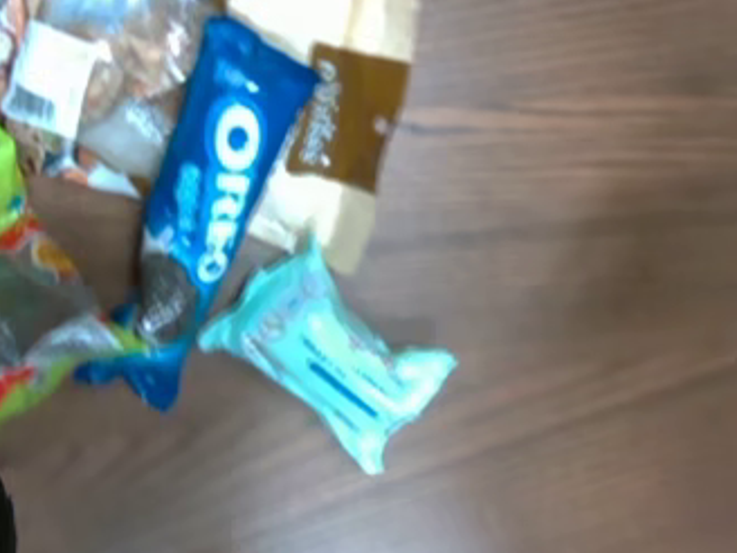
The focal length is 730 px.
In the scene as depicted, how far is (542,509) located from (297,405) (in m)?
0.167

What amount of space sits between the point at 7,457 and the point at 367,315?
0.677ft

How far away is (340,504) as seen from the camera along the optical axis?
0.426 meters

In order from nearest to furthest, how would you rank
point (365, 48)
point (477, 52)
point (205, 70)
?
1. point (205, 70)
2. point (365, 48)
3. point (477, 52)

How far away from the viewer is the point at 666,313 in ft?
1.504

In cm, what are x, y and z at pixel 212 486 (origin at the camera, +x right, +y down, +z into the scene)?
(-8.7, 11.7, 41.1)

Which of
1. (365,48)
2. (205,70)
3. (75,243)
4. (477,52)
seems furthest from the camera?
(477,52)

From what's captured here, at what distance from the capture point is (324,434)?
1.382 feet

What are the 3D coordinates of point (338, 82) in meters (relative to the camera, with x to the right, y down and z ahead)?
(-0.015, -0.097, 0.361)

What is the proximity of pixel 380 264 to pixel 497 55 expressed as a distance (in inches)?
5.57

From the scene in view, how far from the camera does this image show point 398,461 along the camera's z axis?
1.414 ft

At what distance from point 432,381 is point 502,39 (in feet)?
0.668

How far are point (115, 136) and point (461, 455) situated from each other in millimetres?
264

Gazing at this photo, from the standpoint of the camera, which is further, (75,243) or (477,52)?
(477,52)

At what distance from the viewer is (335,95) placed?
362 mm

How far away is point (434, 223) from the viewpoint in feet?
1.397

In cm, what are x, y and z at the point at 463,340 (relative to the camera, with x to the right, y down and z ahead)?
(5.7, 3.8, 43.4)

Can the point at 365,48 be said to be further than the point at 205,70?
Yes

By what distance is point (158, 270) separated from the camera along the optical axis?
1.152 feet

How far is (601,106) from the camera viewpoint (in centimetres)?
44.1

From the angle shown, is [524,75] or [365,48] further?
[524,75]

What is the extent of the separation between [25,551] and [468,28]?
393mm

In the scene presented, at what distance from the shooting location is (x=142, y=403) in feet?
1.313
